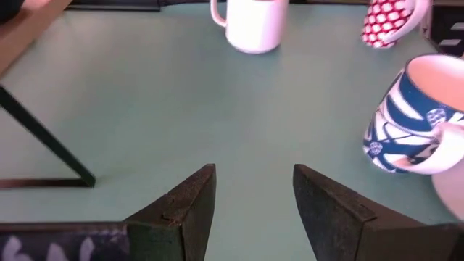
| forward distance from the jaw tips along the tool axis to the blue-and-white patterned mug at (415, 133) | 10 centimeters |
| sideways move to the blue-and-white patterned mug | 15 centimeters to the right |
